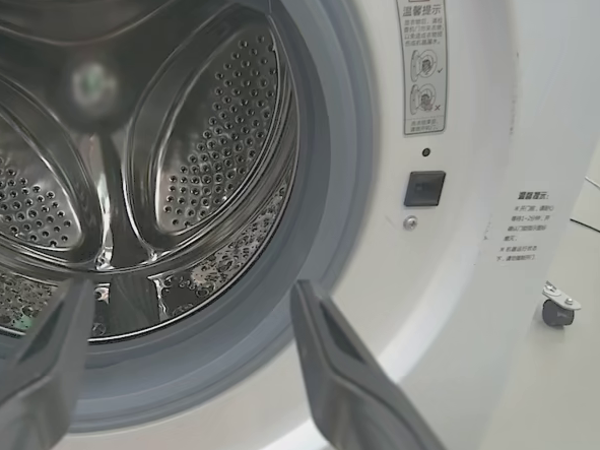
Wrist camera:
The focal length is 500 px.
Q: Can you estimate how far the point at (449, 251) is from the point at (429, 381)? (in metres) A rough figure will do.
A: 0.11 metres
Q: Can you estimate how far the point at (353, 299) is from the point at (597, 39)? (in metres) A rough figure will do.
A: 0.19 metres
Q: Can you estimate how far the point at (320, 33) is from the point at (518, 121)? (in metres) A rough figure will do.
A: 0.12 metres
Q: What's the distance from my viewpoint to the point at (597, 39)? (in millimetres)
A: 282 millimetres
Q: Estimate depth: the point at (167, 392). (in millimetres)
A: 328 millimetres
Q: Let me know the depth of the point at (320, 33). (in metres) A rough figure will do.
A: 0.25 metres
